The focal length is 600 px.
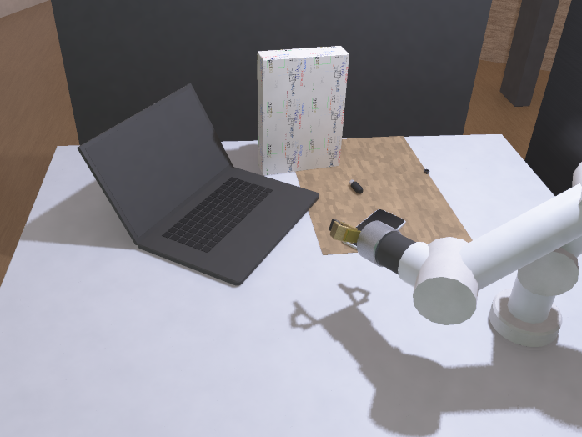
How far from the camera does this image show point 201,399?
0.912 metres

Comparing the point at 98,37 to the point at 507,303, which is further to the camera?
the point at 98,37

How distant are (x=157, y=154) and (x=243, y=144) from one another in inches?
13.48

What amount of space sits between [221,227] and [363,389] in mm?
476

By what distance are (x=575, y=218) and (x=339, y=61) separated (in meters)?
0.664

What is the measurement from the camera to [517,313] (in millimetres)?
1017

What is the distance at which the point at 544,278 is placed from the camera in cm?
93.8

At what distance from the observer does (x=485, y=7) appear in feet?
5.654

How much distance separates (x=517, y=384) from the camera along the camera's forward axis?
949mm

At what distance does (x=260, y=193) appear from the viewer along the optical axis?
4.460 ft

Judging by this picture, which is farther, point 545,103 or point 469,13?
point 469,13

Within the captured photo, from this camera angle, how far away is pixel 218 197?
1.339 meters

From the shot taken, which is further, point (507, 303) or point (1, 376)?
point (507, 303)

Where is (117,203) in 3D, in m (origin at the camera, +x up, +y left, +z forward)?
(0.028, 0.337, 1.172)

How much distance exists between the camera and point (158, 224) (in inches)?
48.99

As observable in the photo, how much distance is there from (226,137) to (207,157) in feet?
1.624

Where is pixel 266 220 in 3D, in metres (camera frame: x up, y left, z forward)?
(-0.004, 0.052, 1.273)
